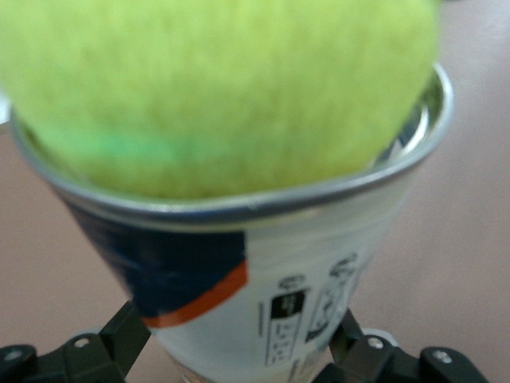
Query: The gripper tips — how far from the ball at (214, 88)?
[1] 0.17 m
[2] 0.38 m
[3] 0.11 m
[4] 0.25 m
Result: 3
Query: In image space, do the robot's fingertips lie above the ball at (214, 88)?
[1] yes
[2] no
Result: 2
